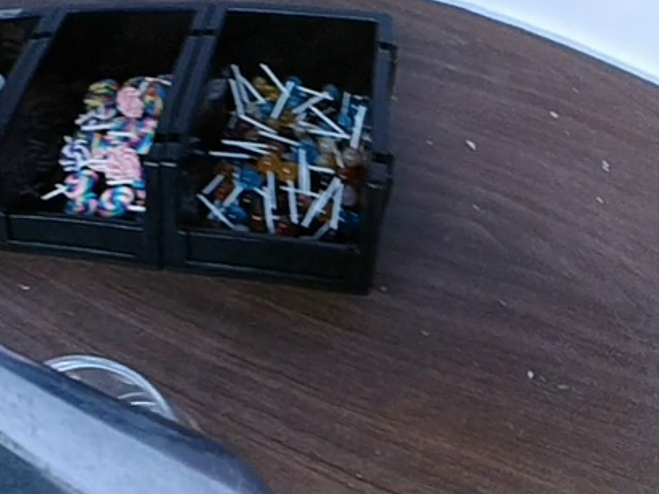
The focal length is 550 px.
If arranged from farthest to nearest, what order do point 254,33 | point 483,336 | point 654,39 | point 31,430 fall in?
point 654,39 > point 254,33 > point 483,336 > point 31,430

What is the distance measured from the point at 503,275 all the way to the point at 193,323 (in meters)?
0.200

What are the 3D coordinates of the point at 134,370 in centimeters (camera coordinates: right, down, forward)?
(-11.5, 7.3, 30.5)

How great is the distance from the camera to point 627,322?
0.335 metres

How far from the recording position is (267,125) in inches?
14.81

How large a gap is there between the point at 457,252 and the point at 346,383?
114 millimetres

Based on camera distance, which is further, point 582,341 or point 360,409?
point 582,341

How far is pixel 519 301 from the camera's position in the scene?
339 millimetres

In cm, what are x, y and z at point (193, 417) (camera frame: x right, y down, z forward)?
(-7.8, 9.7, 29.6)

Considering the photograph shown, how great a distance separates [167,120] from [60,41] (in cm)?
13.5

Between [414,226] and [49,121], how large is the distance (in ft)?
0.867

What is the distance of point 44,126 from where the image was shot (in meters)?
0.341

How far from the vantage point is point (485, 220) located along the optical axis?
365 mm

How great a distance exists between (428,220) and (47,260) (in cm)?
25.9

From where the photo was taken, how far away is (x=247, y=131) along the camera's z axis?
372 mm

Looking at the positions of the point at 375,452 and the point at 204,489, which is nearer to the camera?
the point at 204,489

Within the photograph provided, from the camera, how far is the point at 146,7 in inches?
13.57

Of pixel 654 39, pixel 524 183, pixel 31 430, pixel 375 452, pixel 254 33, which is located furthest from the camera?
pixel 654 39

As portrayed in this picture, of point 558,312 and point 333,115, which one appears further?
point 333,115

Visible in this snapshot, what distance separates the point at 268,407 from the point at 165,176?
141mm

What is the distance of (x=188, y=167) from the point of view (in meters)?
0.298

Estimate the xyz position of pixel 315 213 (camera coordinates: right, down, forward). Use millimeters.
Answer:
(-9, -21, 343)

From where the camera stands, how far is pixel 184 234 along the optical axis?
0.297m
